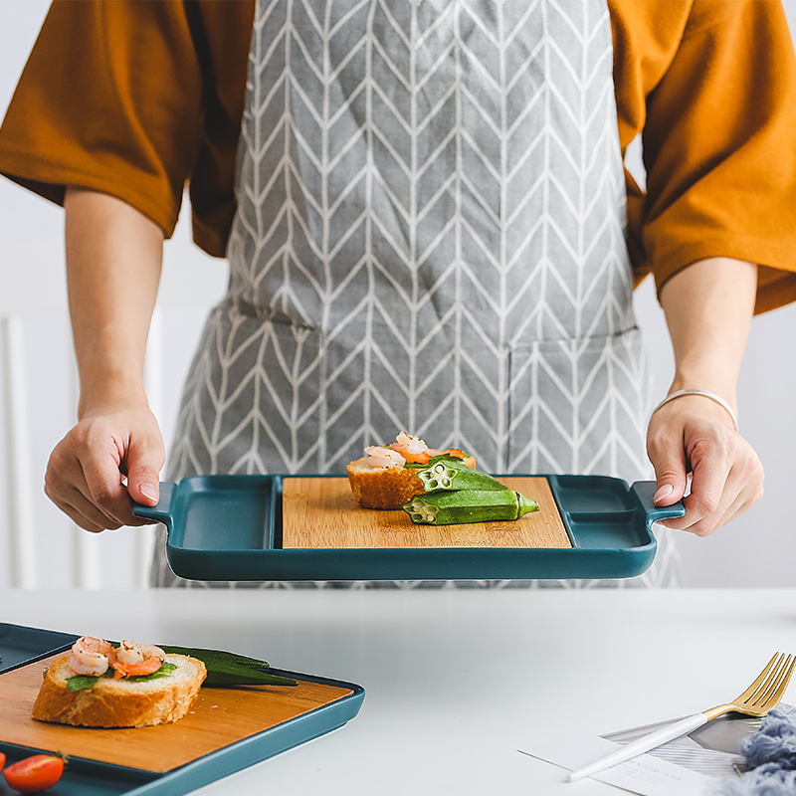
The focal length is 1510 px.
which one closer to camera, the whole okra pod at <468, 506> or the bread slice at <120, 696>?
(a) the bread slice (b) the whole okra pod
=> a
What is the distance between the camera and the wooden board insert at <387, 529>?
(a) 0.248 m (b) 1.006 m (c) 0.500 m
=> b
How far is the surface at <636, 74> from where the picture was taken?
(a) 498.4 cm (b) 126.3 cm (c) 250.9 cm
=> b
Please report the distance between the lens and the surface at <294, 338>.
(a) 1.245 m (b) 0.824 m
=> a
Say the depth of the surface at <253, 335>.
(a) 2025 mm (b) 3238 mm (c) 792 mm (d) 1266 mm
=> d
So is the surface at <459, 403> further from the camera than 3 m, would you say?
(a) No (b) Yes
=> a
